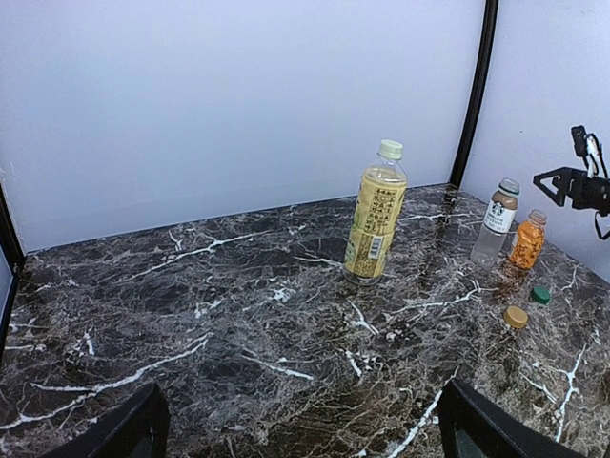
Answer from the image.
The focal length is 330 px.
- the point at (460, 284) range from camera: 0.499 m
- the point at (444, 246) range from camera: 0.604 m
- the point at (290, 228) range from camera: 0.610 m
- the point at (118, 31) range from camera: 0.402 m
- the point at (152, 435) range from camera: 0.080 m
